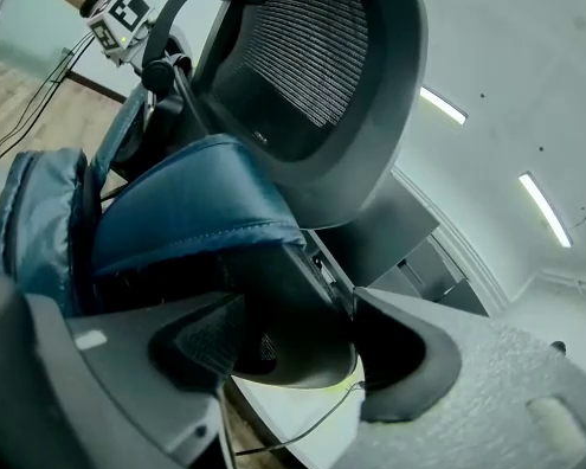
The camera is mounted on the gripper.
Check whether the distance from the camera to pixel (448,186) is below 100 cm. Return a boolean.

False

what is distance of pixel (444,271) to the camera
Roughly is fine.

69 cm

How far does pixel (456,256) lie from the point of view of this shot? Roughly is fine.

227 cm

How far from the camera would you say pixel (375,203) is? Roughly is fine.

50 cm

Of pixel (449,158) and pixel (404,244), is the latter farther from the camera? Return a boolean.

False

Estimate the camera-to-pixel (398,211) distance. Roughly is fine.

47 cm

